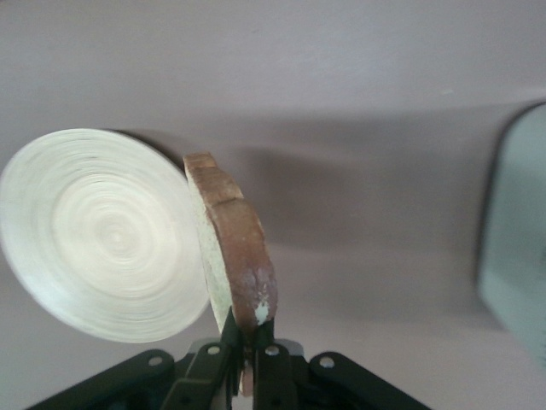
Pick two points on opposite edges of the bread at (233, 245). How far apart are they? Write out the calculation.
Actual size: about 8.2 cm
Edges: (218, 169), (251, 334)
Size in the image = sqrt((251 - 218)^2 + (334 - 169)^2) = 168 px
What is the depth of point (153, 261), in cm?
45.6
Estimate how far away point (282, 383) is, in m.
0.094
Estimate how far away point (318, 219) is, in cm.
41.4
